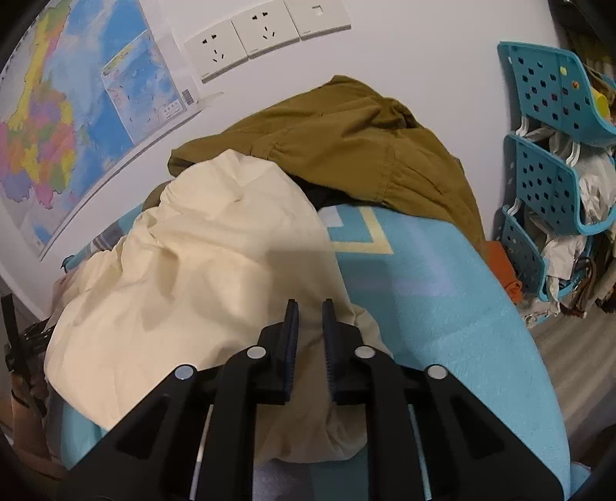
Given the point at [189, 195] and the point at [295, 92], return the one farther from the camera.
(1) the point at [189, 195]
(2) the point at [295, 92]
2
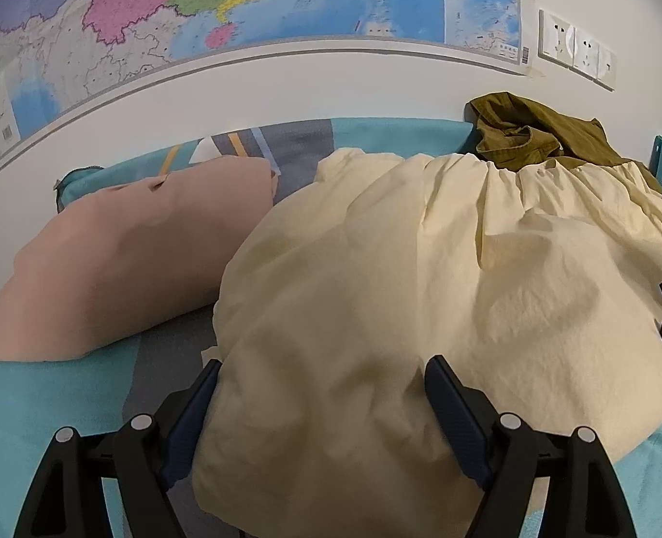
Given the point at [197, 331] and the point at [401, 325], return the one farther from the camera.
(1) the point at [401, 325]
(2) the point at [197, 331]
2
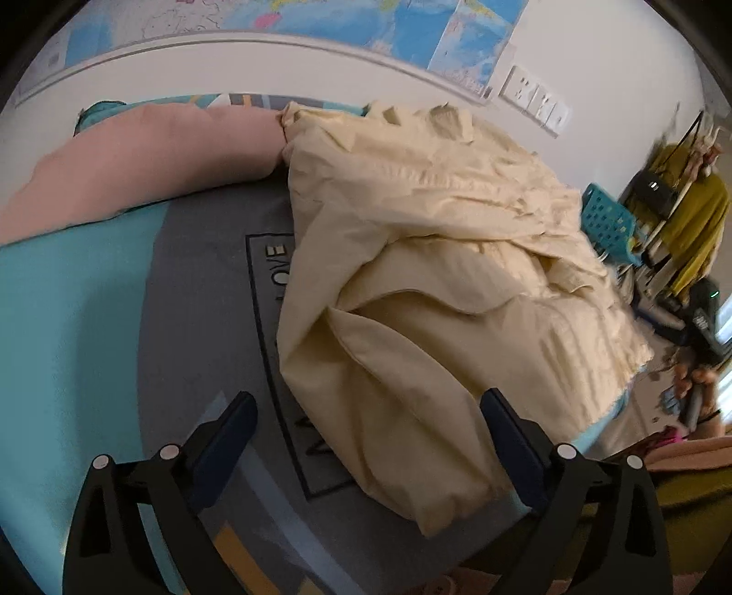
Given the point at [503, 118] and the point at [158, 484], return the one farther from the camera.
(1) the point at [158, 484]
(2) the point at [503, 118]
2
